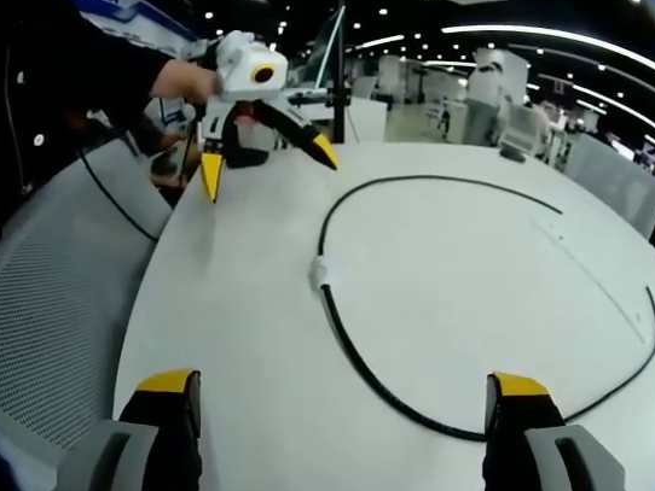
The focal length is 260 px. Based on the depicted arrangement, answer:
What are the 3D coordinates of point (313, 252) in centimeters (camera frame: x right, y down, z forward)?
(-1.5, 0.8, 28.2)

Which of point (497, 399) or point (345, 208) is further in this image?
point (345, 208)

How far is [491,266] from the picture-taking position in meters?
0.256

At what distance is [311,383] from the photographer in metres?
0.162

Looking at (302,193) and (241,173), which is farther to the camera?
(241,173)

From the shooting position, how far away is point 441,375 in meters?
0.159

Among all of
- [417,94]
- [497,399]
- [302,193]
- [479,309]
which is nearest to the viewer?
[497,399]

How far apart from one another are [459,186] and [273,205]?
348 millimetres

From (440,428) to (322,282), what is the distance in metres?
0.166

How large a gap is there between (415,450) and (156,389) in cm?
15.0

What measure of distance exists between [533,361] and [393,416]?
13.8 cm

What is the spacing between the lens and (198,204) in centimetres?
39.6

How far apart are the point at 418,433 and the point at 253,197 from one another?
0.386 meters

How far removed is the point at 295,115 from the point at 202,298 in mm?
242

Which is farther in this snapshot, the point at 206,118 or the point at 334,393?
the point at 206,118

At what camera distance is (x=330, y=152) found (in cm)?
30.9

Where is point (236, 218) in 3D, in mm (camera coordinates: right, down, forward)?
(-130, -38, 348)

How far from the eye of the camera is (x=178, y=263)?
0.881ft

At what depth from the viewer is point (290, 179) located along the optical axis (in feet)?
1.509

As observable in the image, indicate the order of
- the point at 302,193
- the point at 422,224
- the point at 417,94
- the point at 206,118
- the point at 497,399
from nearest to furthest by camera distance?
the point at 497,399 < the point at 206,118 < the point at 422,224 < the point at 302,193 < the point at 417,94

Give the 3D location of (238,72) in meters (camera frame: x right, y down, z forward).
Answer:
(-0.093, -0.181, 0.211)

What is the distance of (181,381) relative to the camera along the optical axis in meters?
0.086

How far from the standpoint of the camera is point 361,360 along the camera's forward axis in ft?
0.567
